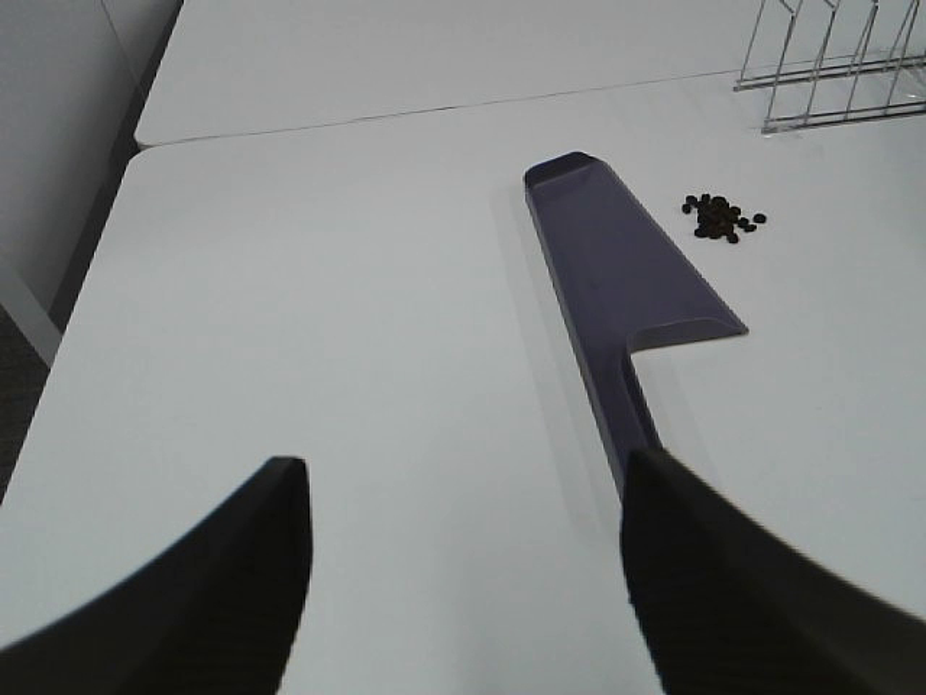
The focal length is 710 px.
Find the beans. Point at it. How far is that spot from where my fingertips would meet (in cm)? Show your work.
Where the fingertips would meet: pixel (459, 503), depth ≈ 12.1 cm
Beans: pixel (722, 217), depth ≈ 56.4 cm
Forward = object depth - fingertip depth = 56.4 - 12.1 = 44.3 cm
Right of the fingertips ≈ 20.6 cm
Down from the fingertips ≈ -10.9 cm
Distance = √(forward² + right² + down²) = √(44.3² + 20.6² + (-10.9)²) = 50.1 cm
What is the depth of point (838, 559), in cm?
36.7
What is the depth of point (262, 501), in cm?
9.8
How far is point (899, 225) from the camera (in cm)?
54.2
